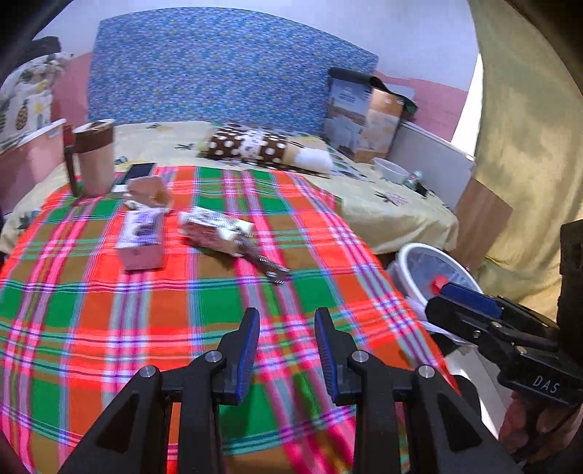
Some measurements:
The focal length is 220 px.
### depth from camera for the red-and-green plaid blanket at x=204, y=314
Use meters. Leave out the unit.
0.199

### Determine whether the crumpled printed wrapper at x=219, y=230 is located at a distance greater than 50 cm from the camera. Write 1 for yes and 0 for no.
0

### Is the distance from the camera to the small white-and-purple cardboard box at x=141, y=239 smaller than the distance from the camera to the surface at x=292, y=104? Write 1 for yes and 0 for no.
1

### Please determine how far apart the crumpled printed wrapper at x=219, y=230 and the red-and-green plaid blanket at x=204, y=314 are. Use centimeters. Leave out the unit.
8.9

